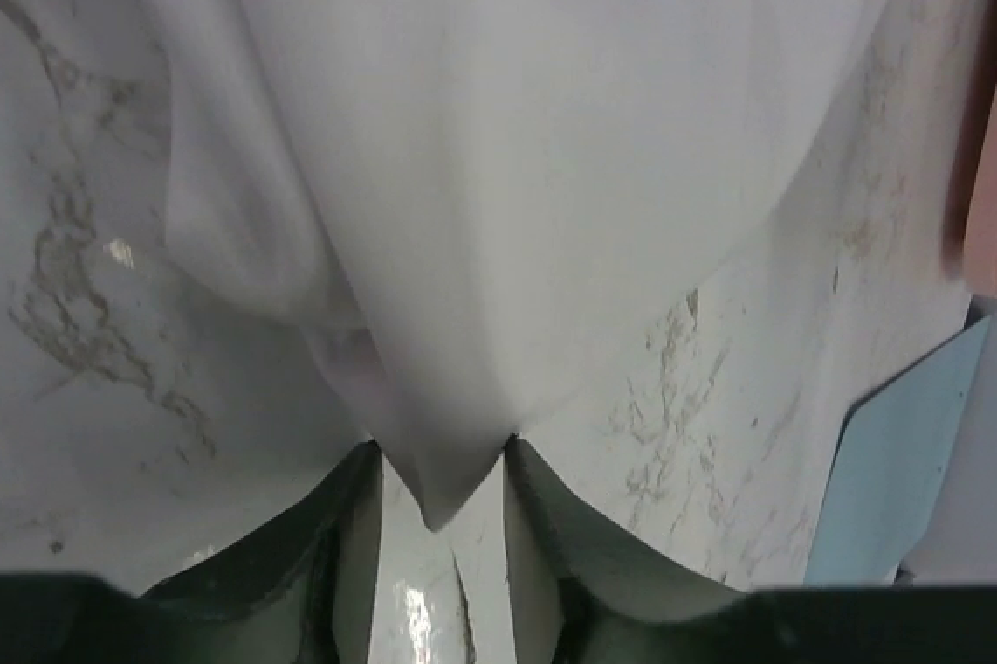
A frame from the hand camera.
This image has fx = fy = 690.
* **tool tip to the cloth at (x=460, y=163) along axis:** 0.8 inches.
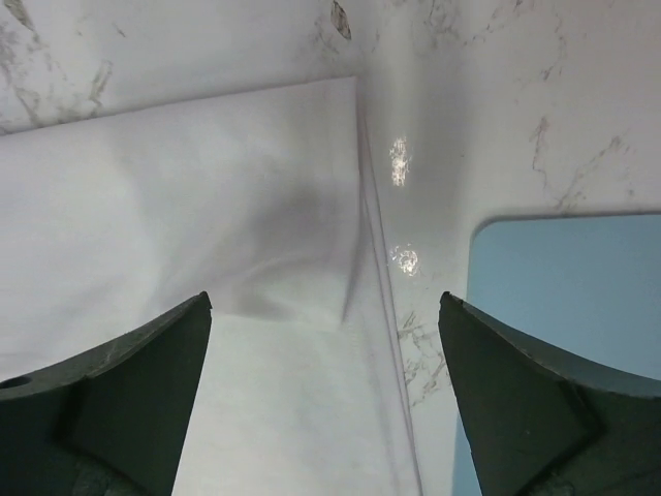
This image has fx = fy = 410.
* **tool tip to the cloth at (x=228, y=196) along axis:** 2.2 inches.
